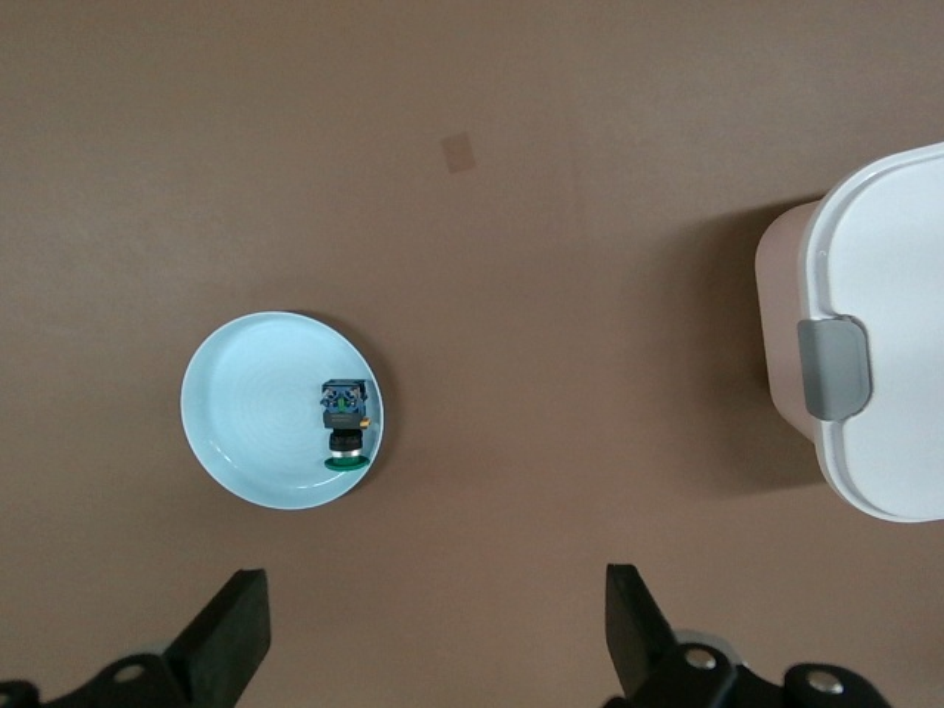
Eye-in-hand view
Q1. Is the gap between the fingertips and the light blue plate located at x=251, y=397 smaller than 17 centimeters?
A1. no

